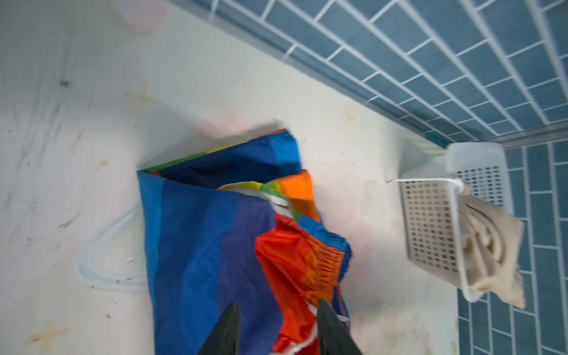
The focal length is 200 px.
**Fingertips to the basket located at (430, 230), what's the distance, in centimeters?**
~42.6 centimeters.

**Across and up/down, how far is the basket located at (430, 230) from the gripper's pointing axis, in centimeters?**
Right by 30.6 centimeters, down by 15.4 centimeters.

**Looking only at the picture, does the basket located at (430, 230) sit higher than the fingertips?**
Yes.

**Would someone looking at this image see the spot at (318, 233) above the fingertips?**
Yes.

